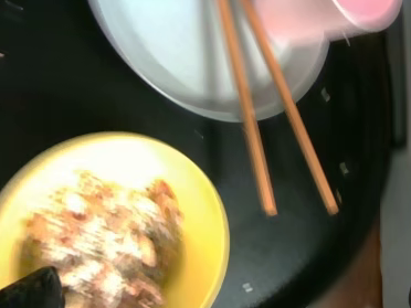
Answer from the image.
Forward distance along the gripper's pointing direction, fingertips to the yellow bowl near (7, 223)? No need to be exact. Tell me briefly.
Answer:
3 in.
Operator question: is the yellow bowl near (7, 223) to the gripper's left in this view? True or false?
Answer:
True.
